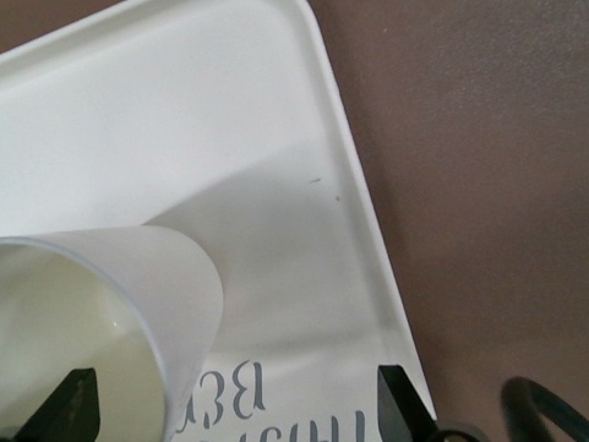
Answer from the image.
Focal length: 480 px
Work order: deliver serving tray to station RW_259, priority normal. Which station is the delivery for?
Station RW_259
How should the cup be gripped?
Grip it gently by its sides so the thin wall isn't squeezed out of shape.
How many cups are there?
One
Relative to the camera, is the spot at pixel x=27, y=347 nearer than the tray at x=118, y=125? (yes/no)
Yes
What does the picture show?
A white cup on a white tray with grey lettering, on a brown surface, with dark gripper parts at the bottom edge.
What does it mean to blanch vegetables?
Boil briefly, then chill in ice water
